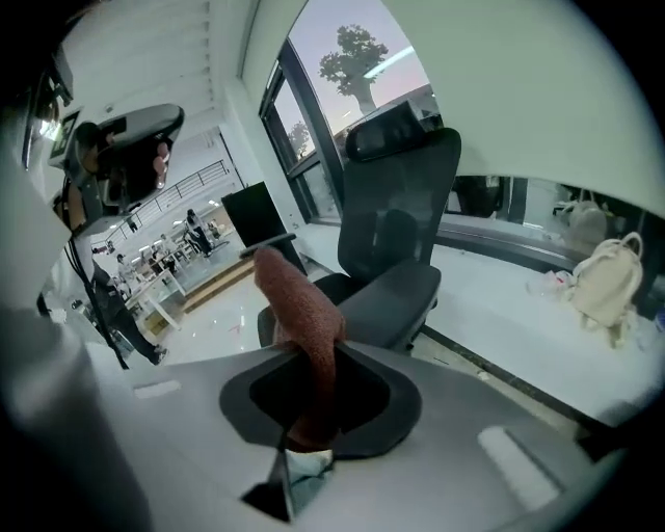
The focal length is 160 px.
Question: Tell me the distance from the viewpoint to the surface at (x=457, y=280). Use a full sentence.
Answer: Along the camera's viewing axis, the surface at (x=457, y=280) is 48.7 centimetres out.

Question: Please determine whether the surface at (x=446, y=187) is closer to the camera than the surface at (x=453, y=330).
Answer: yes

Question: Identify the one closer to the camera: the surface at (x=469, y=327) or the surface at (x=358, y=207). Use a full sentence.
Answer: Of the two, the surface at (x=469, y=327) and the surface at (x=358, y=207), the one nearest the camera is the surface at (x=469, y=327).

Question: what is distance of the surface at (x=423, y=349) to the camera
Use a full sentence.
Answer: Measured from the camera, the surface at (x=423, y=349) is 51.2 centimetres away.

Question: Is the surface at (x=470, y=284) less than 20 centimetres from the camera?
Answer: no

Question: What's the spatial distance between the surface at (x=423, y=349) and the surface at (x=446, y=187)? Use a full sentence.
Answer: The 3D distance between the surface at (x=423, y=349) and the surface at (x=446, y=187) comes to 57.1 centimetres.

